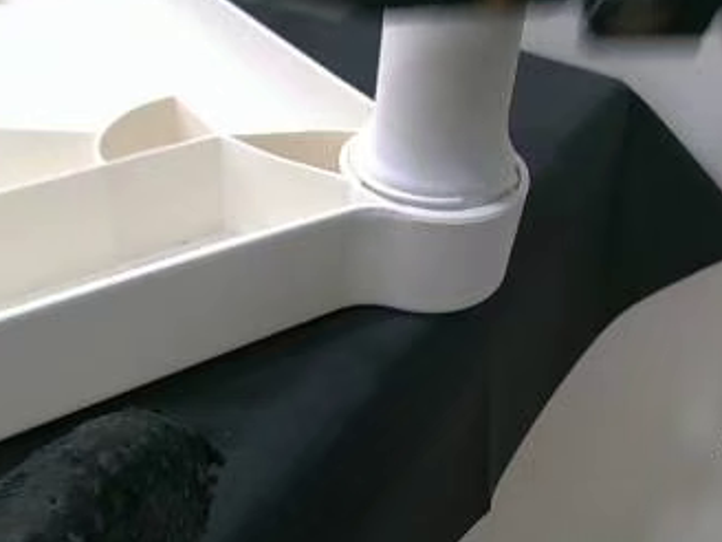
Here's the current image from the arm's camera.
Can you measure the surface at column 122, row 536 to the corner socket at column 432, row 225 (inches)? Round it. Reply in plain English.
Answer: The 3D distance between the surface at column 122, row 536 and the corner socket at column 432, row 225 comes to 8 in.
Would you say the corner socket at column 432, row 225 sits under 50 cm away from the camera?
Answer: Yes
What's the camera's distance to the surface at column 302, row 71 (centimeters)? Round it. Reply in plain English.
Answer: The surface at column 302, row 71 has a depth from the camera of 33 cm.
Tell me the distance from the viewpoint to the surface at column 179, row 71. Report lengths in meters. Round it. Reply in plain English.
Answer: Along the camera's viewing axis, the surface at column 179, row 71 is 0.38 m out.
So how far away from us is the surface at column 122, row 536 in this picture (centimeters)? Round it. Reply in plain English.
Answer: Along the camera's viewing axis, the surface at column 122, row 536 is 8 cm out.
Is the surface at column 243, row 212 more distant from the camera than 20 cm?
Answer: Yes
